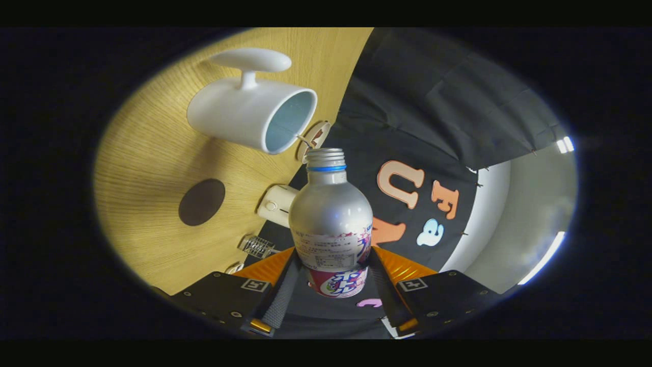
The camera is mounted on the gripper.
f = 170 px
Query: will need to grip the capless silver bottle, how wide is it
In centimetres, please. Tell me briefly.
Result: 5.8 centimetres or so.
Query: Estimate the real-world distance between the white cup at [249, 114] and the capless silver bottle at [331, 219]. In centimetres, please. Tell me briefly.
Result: About 9.2 centimetres, straight-line.
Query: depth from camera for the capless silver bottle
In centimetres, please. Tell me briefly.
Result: It's about 9.9 centimetres away.
